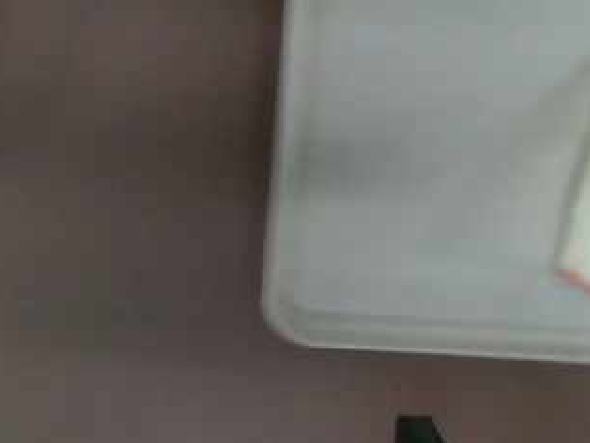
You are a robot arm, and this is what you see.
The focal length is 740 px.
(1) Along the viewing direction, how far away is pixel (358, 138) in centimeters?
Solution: 39.7
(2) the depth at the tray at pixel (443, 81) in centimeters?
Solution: 38.3
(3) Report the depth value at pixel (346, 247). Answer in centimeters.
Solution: 42.9
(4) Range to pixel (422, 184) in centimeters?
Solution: 41.2
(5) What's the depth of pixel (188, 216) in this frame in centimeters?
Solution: 41.9
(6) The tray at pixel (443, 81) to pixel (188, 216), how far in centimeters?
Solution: 15.8
